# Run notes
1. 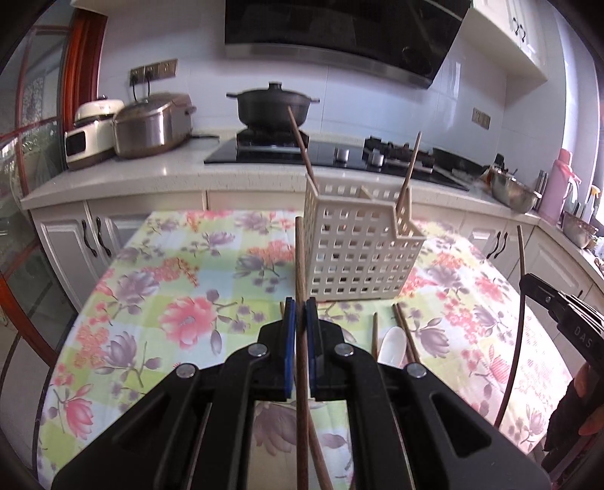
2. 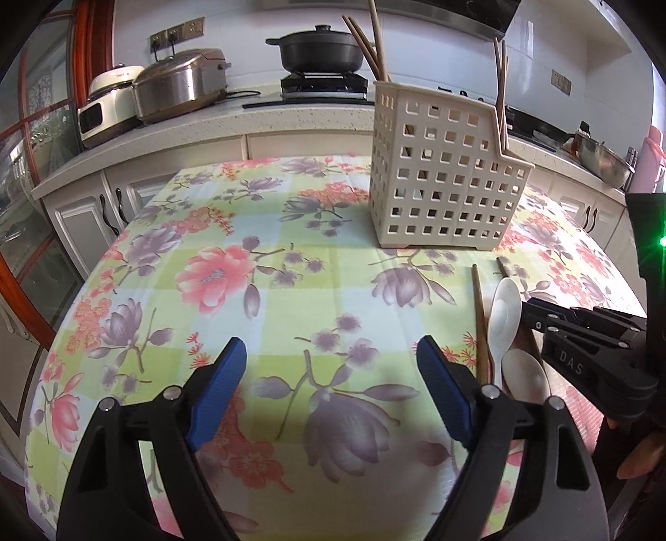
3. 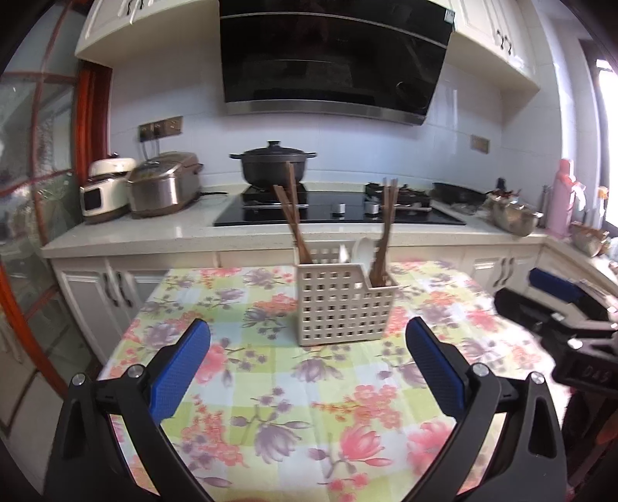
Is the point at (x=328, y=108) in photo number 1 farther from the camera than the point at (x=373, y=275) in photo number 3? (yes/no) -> yes
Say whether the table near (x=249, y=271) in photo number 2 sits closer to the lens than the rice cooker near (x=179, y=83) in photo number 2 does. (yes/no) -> yes
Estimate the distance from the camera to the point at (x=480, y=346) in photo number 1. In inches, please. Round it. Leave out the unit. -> 10
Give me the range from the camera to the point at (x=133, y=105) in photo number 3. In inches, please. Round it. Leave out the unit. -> 31
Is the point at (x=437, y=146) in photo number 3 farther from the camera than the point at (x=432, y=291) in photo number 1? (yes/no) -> yes
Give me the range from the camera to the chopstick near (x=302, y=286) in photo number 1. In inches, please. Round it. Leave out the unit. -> 6
